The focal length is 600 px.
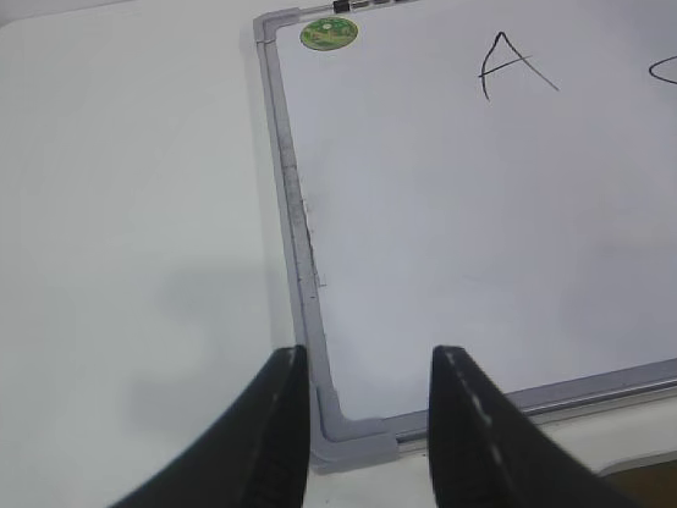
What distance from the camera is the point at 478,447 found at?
0.082 metres

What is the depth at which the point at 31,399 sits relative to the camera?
34.7cm

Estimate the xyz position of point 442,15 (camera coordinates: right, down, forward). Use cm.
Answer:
(9.6, -22.0, 54.5)

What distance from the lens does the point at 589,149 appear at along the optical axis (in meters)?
0.412

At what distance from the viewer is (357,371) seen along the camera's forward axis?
32.6cm

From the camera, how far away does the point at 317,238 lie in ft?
1.285

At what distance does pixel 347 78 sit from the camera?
0.502 m

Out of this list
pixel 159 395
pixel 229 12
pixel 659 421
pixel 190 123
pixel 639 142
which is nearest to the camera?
pixel 659 421

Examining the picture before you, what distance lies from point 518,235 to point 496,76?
0.171 m

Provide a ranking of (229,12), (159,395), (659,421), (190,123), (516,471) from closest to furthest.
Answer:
(516,471)
(659,421)
(159,395)
(190,123)
(229,12)

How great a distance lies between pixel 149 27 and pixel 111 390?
0.400 meters

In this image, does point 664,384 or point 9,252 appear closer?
point 664,384

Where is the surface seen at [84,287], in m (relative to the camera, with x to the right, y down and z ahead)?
(-0.163, 0.021, 0.397)

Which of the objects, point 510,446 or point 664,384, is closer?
point 510,446

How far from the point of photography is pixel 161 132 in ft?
1.617

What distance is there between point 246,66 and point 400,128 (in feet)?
0.559

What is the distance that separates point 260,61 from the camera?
0.536m

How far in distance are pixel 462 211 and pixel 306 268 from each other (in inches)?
4.27

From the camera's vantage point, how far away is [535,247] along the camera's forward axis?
0.363 metres

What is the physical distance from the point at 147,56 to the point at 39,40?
129mm

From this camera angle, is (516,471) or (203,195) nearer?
(516,471)

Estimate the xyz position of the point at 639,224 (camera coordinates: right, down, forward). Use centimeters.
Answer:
(18.4, -1.8, 36.5)

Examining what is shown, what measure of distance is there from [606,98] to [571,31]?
0.095 metres
